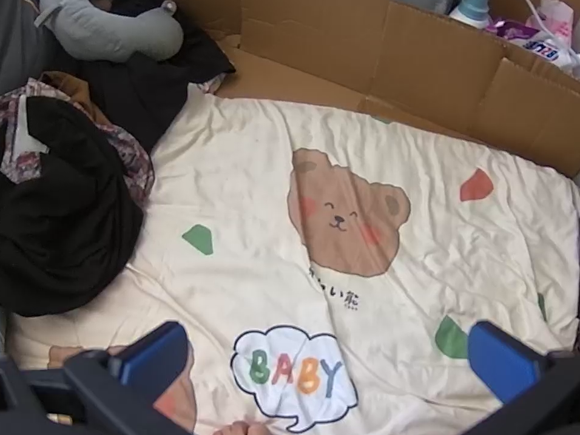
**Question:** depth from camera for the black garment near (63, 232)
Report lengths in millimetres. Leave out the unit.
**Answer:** 547

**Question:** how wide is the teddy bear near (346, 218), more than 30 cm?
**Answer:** no

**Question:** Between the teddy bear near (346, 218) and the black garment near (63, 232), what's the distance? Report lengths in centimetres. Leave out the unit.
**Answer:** 42.4

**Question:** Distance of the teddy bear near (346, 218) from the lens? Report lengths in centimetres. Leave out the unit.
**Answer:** 70.6

